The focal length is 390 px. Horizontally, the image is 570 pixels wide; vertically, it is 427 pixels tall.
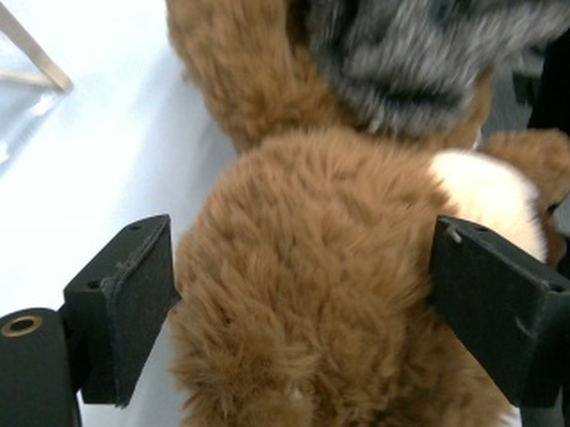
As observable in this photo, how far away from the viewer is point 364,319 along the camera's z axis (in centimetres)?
8.8

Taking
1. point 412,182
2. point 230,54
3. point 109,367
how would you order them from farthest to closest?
point 230,54 > point 412,182 > point 109,367

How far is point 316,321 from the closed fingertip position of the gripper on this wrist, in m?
0.034

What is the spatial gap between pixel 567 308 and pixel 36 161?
0.875 ft

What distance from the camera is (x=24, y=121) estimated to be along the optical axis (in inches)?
9.75

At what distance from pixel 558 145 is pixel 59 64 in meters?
0.317

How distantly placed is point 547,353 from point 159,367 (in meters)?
0.160

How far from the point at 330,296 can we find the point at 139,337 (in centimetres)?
4.2

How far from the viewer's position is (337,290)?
0.301 feet

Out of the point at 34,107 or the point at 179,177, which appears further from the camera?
the point at 34,107

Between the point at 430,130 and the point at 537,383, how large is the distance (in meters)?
0.095

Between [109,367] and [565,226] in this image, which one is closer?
[109,367]

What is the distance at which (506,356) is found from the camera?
68 millimetres

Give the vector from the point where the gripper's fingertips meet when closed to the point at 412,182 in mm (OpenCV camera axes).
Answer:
(32, -16, 2)

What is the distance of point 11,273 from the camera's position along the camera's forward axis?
19.5 centimetres

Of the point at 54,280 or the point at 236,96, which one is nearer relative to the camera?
the point at 236,96

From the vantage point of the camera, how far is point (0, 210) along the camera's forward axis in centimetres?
21.3

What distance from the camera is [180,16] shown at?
14.5cm

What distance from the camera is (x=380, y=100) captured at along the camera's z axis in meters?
0.136

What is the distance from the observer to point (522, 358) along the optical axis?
65 mm

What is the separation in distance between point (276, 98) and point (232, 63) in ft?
0.067

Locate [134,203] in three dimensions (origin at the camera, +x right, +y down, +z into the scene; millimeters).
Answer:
(-88, -6, 222)

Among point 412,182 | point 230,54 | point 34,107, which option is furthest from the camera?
point 34,107

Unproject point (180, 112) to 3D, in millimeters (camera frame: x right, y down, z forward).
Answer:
(-72, -69, 261)

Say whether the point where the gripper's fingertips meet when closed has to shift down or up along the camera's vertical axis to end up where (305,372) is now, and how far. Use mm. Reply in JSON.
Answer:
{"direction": "down", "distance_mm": 28}

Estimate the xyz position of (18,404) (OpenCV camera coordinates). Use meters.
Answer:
(-0.031, 0.023, 0.043)

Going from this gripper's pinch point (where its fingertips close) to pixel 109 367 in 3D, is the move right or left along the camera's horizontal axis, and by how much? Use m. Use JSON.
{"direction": "left", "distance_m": 0.034}
